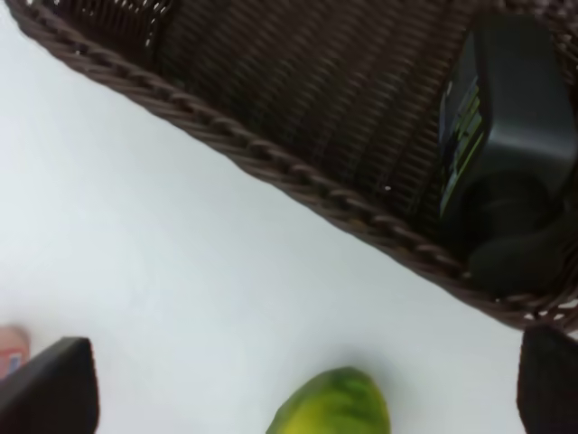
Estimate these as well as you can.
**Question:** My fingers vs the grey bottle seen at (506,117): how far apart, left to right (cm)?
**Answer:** Right 7.8 centimetres.

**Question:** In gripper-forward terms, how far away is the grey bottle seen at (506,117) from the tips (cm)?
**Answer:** 10.6 centimetres.

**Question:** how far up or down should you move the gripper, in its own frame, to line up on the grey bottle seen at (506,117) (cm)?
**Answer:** Up 3.1 centimetres.

